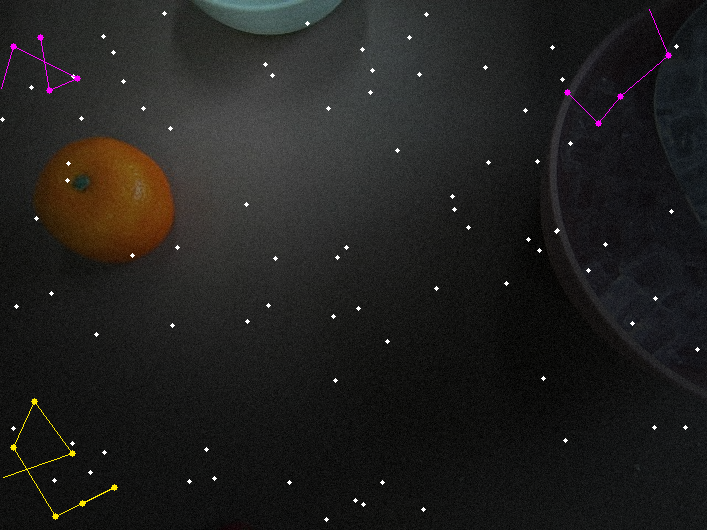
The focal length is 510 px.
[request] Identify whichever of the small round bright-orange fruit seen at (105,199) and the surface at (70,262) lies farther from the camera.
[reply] The surface at (70,262).
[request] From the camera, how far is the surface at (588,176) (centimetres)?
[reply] About 29 cm.
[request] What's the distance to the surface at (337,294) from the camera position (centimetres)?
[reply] About 32 cm.
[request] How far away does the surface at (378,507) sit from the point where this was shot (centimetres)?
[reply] About 29 cm.
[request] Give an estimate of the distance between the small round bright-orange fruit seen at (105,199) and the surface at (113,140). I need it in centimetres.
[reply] About 4 cm.
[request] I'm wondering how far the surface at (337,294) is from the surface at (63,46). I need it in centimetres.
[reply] About 27 cm.
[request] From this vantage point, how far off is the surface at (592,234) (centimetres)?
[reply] About 29 cm.
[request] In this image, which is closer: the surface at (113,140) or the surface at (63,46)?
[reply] The surface at (113,140).
